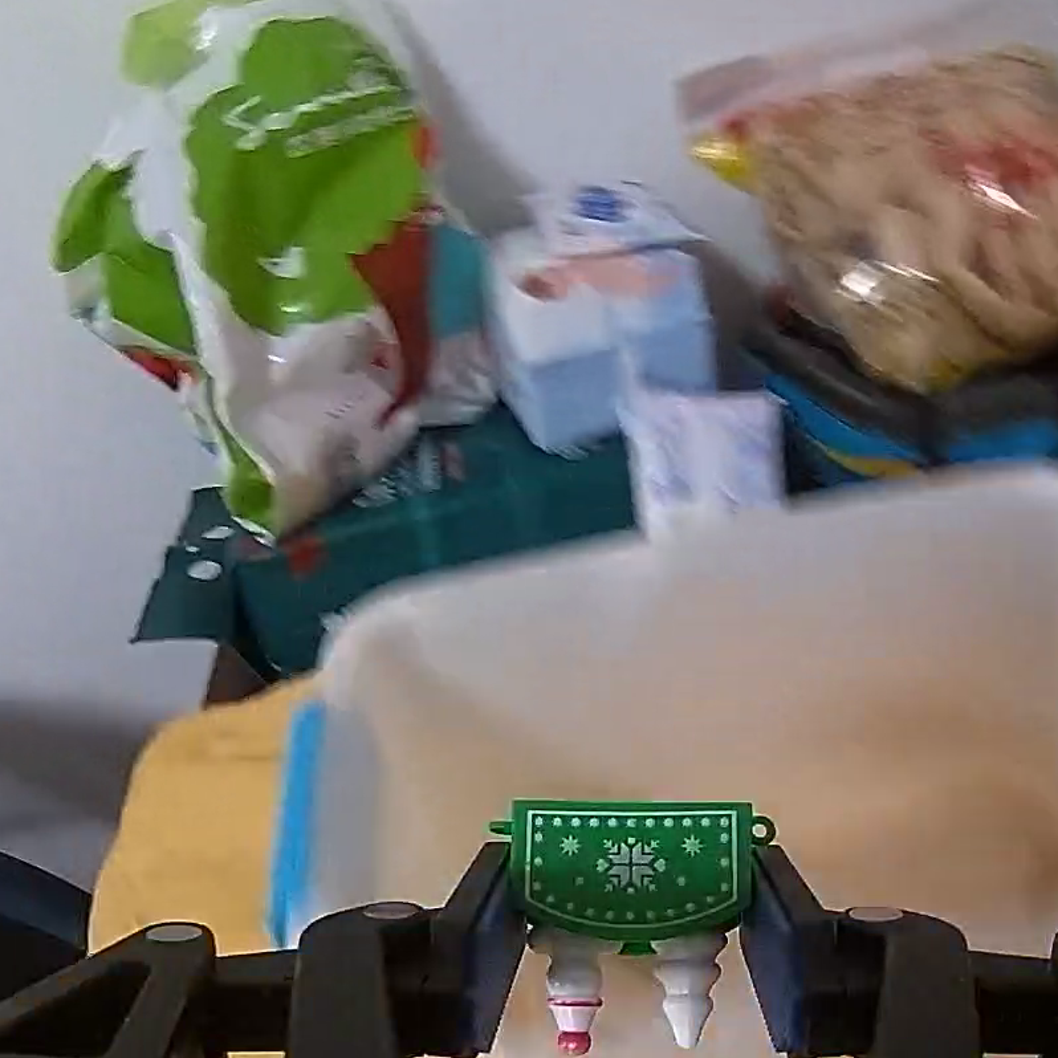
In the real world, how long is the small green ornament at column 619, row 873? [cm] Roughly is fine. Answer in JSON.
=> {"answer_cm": 3}
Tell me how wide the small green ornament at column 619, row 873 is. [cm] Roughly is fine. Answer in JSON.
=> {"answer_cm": 2}
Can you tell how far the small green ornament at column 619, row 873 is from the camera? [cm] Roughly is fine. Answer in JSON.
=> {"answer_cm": 13}
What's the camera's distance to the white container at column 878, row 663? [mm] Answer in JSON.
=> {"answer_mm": 370}
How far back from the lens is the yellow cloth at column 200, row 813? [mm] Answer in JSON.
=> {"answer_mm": 453}
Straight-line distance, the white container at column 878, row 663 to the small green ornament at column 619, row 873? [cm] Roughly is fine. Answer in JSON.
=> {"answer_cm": 26}
